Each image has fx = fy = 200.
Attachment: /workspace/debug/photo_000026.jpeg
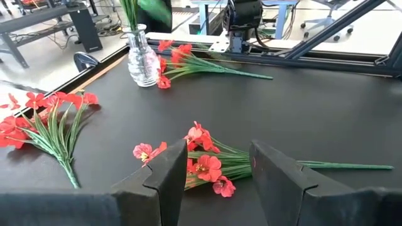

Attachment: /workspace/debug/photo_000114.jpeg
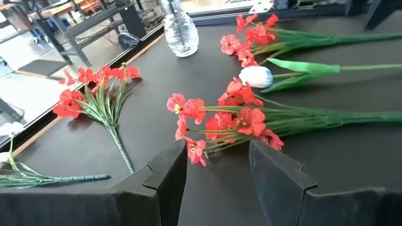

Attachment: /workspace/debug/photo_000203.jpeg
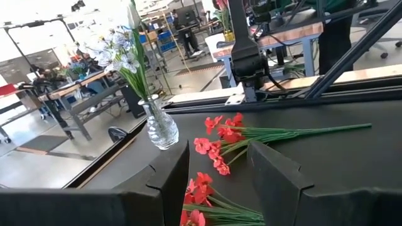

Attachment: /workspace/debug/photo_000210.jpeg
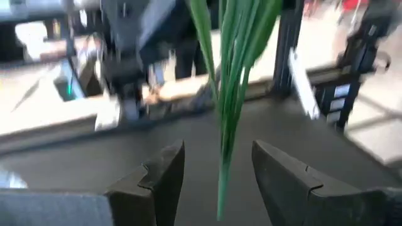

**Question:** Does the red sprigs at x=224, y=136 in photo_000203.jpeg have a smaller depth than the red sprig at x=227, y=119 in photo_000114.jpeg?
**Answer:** No.

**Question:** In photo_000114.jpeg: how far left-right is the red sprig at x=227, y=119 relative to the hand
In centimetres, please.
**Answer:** right: 1.9

